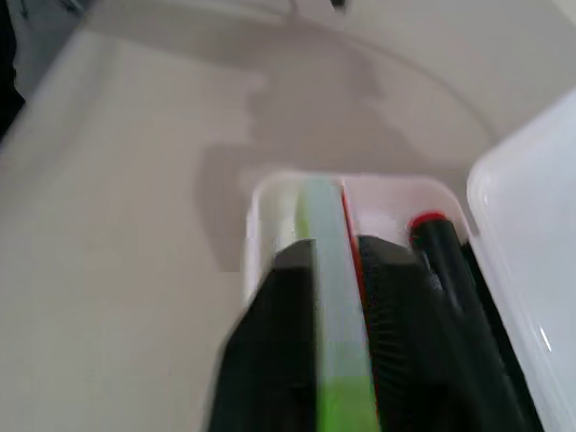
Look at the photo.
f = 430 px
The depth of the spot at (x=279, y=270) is 3.2 inches.
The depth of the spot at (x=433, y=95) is 10.9 inches.
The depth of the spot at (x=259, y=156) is 8.7 inches.
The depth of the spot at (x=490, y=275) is 6.7 inches.
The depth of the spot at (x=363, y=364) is 2.7 inches.
